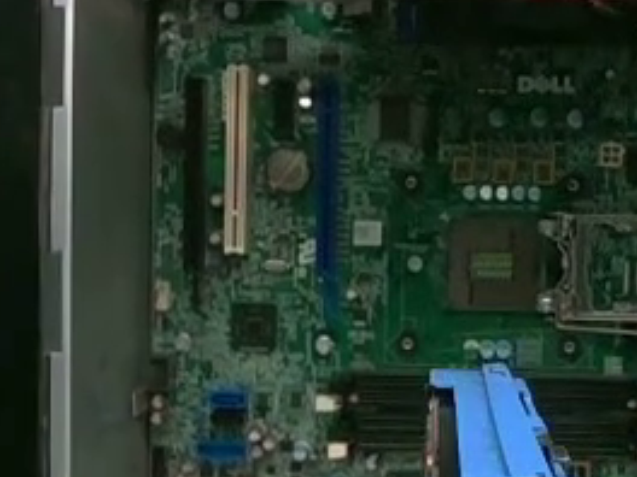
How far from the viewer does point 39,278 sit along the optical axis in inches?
11.92

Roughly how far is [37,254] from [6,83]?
5.3cm

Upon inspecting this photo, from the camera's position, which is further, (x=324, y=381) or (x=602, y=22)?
(x=324, y=381)

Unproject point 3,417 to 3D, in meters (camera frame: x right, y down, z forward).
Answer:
(-0.095, 0.055, 0.304)

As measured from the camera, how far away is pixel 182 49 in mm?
450

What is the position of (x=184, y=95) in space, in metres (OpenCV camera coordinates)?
(-0.060, -0.066, 0.449)

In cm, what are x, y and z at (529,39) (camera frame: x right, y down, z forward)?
(9.5, -9.0, 42.1)

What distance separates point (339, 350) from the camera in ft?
1.461

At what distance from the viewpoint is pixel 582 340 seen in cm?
43.0

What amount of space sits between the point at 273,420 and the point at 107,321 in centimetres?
9.3

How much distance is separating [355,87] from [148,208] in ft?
0.362

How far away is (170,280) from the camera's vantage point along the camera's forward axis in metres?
0.455

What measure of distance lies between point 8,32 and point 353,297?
7.86 inches

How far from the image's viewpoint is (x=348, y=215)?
0.443 m

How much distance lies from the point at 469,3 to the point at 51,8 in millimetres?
128

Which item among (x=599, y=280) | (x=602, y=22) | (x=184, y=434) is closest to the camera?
(x=602, y=22)

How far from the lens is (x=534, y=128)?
429 millimetres

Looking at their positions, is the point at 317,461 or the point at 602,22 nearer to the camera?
the point at 602,22

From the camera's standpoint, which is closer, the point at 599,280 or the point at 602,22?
the point at 602,22

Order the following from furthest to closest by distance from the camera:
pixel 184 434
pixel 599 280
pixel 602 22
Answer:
pixel 184 434
pixel 599 280
pixel 602 22

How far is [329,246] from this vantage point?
0.441 metres

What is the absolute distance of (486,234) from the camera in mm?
433

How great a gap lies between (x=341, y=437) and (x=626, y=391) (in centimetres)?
13.2
